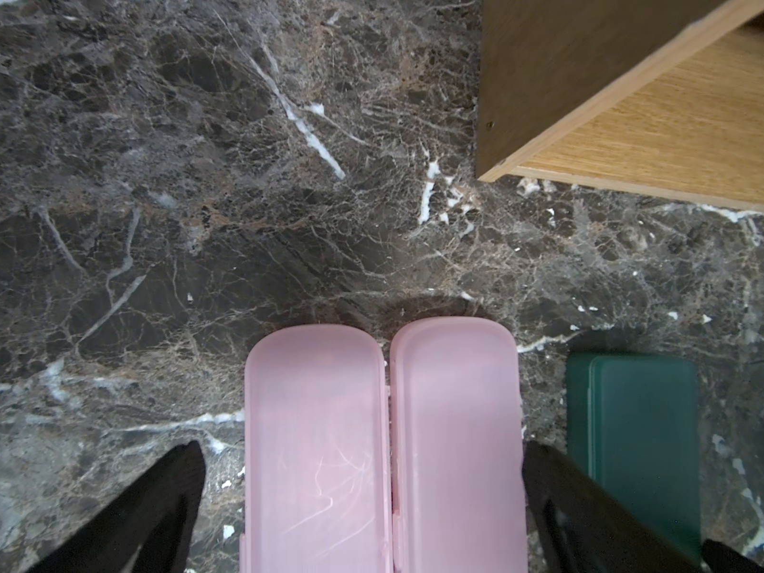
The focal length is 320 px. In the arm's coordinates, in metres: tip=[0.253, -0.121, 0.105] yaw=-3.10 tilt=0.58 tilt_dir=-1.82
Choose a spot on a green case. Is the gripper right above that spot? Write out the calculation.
Green case: at (633, 398)
Going straight down, the gripper lands at: (343, 393)
Offset right in the image ≈ 0.167 m
Offset up in the image ≈ -0.009 m
Image right, in the arm's axes = (cos(yaw), sin(yaw)) = (cos(-3.10), sin(-3.10)) = (-0.999, -0.042)
Image up, in the arm's axes = (-sin(yaw), cos(yaw)) = (0.042, -0.999)
Move = offset right * image right + offset up * image up = 0.167 * (-0.999, -0.042) + (-0.009) * (0.042, -0.999) = (-0.167, 0.002) m
New position = tip + move = (0.253, -0.121) + (-0.167, 0.002) = (0.086, -0.119) m
Length of the move = sqrt((-0.167)^2 + 0.002^2) = 0.167 m
Lined up (within 0.02 m)? 0.167 >= 0.02, so no
